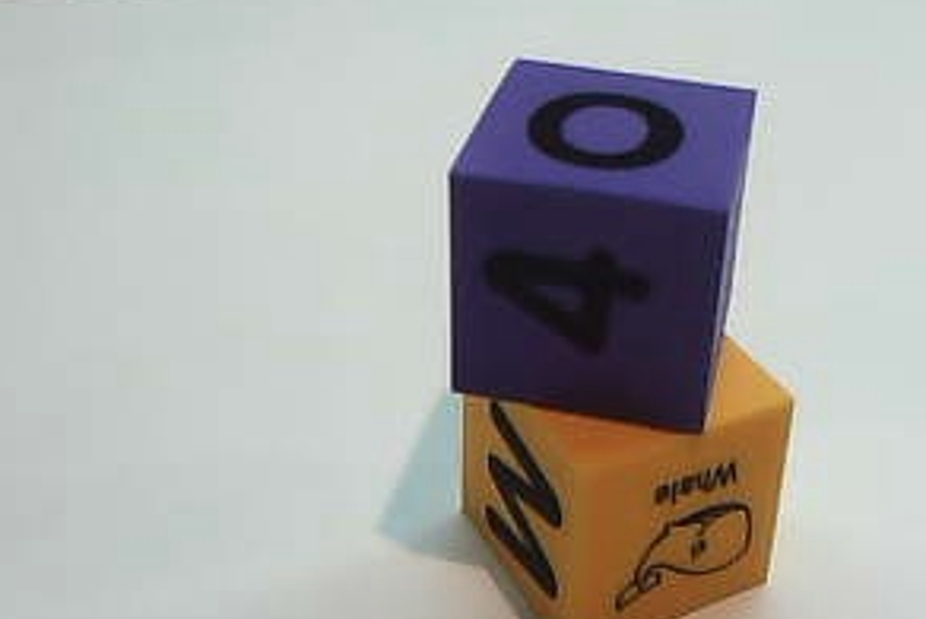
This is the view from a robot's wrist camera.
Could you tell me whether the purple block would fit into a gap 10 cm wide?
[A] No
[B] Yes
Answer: B
